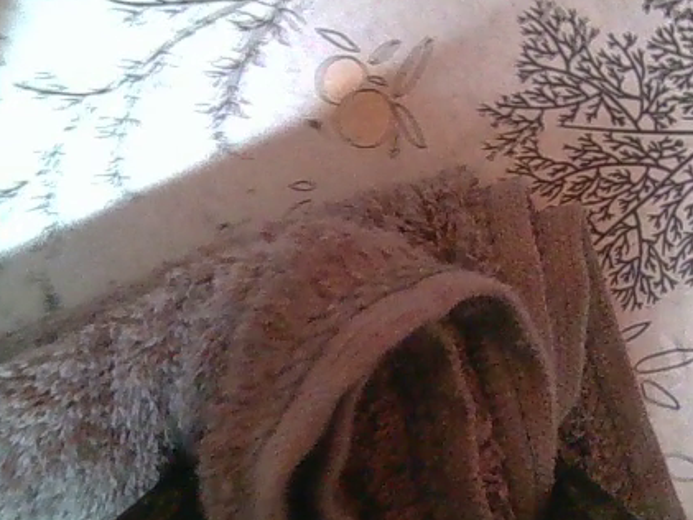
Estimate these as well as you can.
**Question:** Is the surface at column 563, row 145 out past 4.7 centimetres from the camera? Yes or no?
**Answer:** yes

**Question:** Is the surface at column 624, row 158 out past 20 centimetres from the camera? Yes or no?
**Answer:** no

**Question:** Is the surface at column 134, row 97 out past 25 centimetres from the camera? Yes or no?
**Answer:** no

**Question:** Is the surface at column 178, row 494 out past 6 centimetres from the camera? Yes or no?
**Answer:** yes

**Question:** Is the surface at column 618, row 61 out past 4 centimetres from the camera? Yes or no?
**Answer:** yes

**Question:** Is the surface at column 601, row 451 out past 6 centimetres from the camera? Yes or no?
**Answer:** yes

